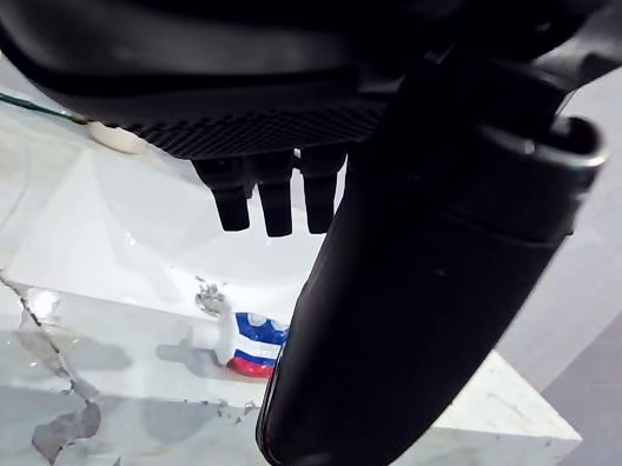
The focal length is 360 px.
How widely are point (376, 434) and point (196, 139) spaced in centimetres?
6.6

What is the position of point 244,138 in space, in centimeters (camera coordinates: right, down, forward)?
(-1.3, -1.8, 7.1)

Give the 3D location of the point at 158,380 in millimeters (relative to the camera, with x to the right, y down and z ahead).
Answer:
(-93, 90, 211)

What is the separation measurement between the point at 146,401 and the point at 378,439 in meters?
0.18

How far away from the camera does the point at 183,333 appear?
257 mm

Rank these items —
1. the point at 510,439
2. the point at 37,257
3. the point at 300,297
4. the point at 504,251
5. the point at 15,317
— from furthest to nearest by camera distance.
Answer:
the point at 510,439, the point at 37,257, the point at 15,317, the point at 300,297, the point at 504,251

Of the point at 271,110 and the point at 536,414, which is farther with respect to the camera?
the point at 536,414

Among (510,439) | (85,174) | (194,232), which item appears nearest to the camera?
(510,439)

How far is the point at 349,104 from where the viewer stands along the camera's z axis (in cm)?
5.9

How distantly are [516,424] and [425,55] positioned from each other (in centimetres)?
49.1

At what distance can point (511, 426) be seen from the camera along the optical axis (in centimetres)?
39.7

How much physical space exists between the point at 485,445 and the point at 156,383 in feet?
1.07

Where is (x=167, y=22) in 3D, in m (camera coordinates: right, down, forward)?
(-0.018, -0.026, 0.045)

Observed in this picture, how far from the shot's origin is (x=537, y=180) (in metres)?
0.04

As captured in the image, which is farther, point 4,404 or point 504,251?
point 4,404

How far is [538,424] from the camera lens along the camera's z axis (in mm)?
433

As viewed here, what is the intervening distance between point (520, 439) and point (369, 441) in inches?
16.44

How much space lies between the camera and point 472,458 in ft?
1.13

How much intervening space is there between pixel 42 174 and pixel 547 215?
442 millimetres

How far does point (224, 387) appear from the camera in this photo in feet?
0.75

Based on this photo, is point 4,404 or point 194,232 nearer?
point 4,404

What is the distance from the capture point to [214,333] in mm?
270

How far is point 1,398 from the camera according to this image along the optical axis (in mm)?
162
